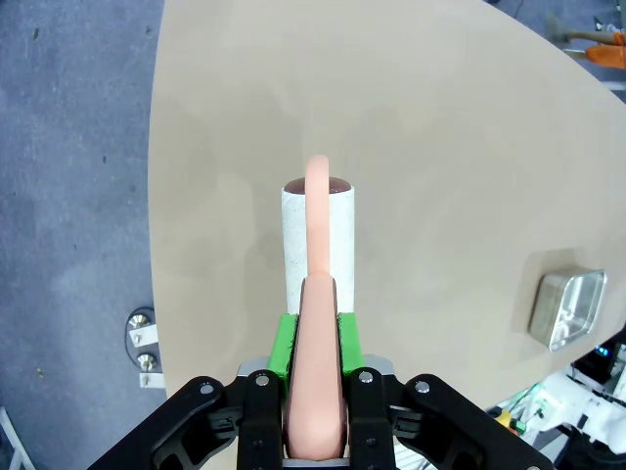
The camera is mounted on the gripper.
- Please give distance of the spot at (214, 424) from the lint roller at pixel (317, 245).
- 9.5cm
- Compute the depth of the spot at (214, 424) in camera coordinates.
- 9.7cm
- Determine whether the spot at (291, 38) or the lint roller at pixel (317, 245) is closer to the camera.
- the lint roller at pixel (317, 245)
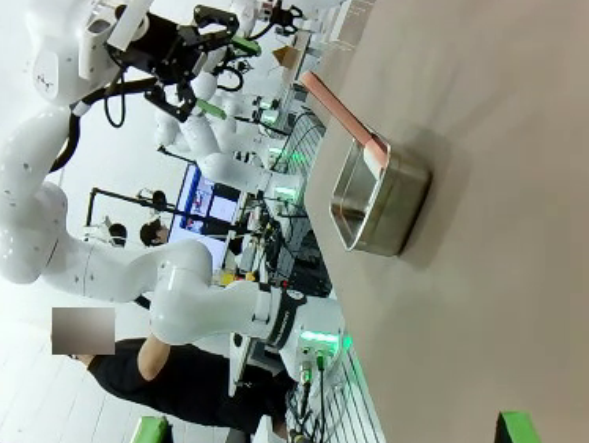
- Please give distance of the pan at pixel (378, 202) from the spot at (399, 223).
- 3.8cm
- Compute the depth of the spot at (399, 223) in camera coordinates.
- 60.6cm
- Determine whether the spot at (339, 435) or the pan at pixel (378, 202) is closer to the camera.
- the pan at pixel (378, 202)
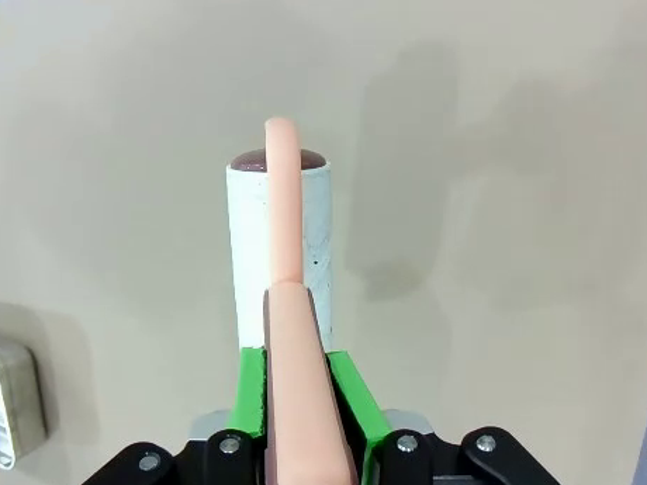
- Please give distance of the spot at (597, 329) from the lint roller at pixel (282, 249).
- 21.1cm
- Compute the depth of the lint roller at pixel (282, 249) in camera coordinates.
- 17.1cm
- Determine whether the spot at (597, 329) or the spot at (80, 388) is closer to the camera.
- the spot at (597, 329)
